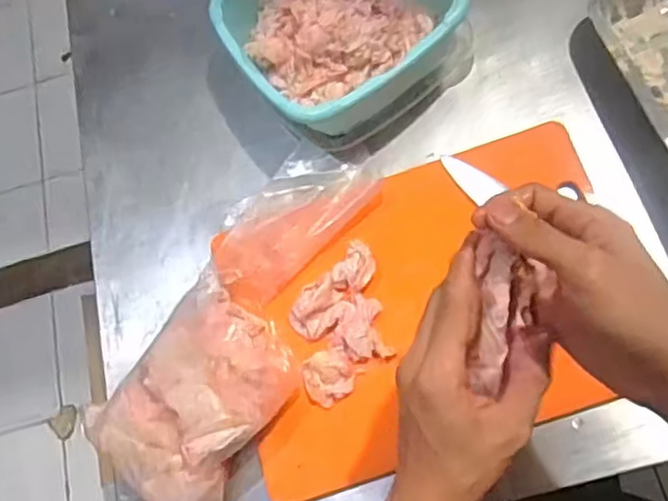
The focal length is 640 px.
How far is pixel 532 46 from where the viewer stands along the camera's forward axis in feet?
2.080

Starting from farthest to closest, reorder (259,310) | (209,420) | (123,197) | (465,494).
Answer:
(123,197) → (259,310) → (209,420) → (465,494)

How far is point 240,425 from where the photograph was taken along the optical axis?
20.45 inches

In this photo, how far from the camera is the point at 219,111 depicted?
2.222 ft

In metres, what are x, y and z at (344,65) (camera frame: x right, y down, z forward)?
(0.011, -0.179, 0.611)

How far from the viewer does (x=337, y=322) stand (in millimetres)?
567

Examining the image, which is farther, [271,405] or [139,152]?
[139,152]

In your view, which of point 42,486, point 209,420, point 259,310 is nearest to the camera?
point 209,420

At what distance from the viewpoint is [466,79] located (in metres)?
0.641

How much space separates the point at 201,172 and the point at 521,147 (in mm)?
320

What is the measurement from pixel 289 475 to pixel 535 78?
432mm

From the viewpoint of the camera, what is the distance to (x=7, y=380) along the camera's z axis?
67.53 inches

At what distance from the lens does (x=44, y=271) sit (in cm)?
176.1

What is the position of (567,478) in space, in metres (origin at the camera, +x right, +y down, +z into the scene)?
(0.190, 0.185, 0.527)

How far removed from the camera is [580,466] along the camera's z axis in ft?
1.727

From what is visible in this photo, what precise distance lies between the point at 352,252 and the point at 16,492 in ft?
4.221

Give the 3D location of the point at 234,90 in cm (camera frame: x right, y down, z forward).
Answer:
(-10.5, -17.1, 68.2)

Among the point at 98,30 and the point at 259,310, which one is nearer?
the point at 259,310

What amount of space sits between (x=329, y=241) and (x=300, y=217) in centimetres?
3.4

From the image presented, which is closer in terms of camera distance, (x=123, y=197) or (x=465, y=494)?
(x=465, y=494)

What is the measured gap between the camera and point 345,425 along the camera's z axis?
21.81 inches

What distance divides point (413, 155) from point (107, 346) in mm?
345

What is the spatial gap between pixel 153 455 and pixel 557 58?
0.516 m
